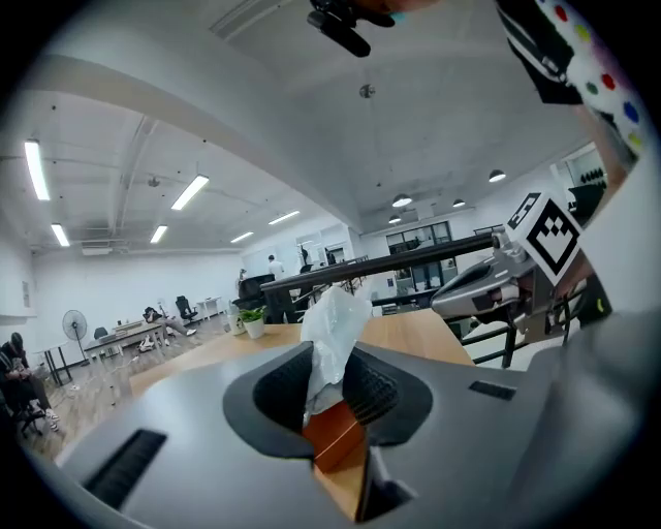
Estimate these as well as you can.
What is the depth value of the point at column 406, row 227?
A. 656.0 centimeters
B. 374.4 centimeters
A
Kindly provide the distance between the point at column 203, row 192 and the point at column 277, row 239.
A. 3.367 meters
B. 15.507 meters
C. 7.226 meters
A
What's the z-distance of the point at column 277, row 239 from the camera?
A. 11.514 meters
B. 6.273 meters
B
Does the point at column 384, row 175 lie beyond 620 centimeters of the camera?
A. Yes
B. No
B
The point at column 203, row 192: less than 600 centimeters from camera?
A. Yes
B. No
A
